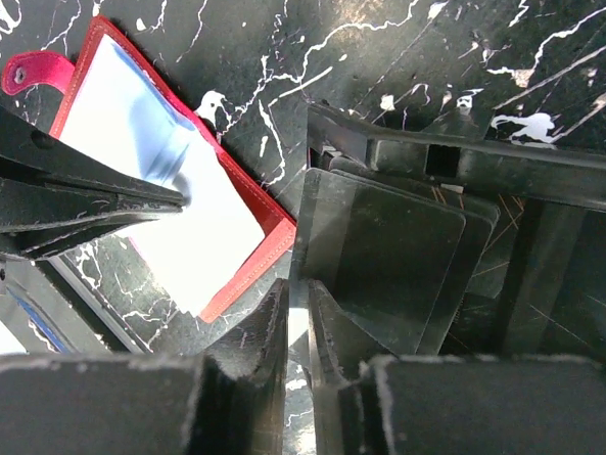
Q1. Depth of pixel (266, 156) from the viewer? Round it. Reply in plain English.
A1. Around 20 cm.

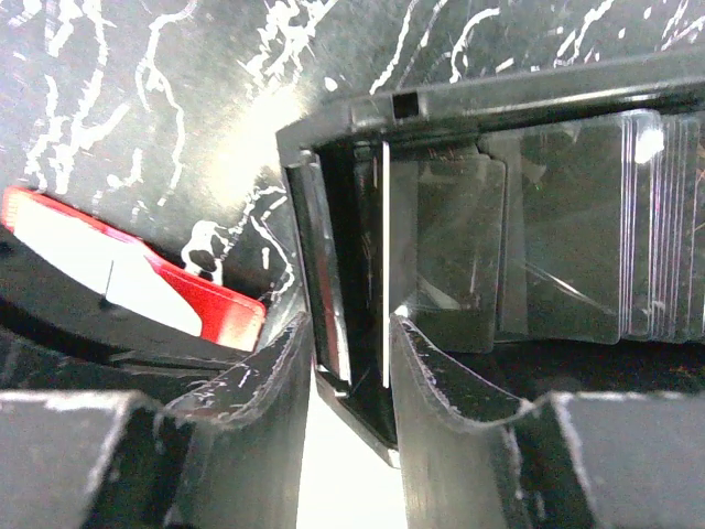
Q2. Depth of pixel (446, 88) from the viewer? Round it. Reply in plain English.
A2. Around 11 cm.

